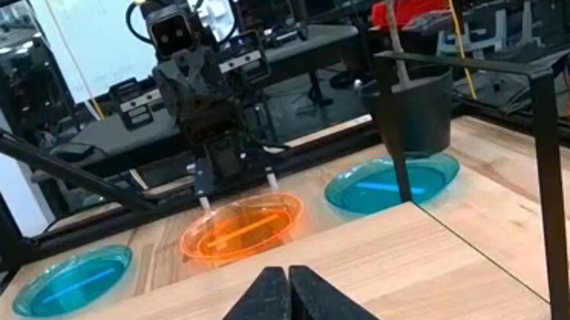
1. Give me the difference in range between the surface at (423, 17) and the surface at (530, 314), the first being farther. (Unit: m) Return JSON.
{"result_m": 2.13}
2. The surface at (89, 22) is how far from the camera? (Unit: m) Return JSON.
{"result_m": 3.14}
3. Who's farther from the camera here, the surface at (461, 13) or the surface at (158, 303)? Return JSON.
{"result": "surface at (461, 13)"}
